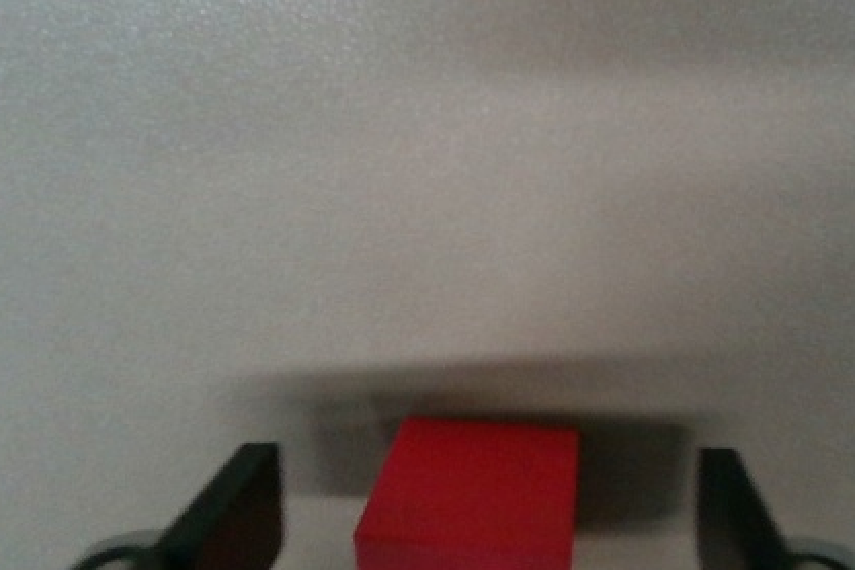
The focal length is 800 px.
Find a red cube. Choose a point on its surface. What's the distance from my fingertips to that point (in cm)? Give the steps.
Where the fingertips would meet: at (487, 503), depth ≈ 16.4 cm
Red cube: at (466, 550), depth ≈ 11.6 cm
Ahead = object depth - fingertip depth = 11.6 - 16.4 = -4.8 cm
Right of the fingertips ≈ 0.0 cm
Down from the fingertips ≈ -1.1 cm
Total distance = √(ahead² + right² + down²) = √((-4.8)² + 0.0² + (-1.1)²) = 4.9 cm
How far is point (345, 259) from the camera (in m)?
0.147
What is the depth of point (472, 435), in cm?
15.0
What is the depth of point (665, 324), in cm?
14.6
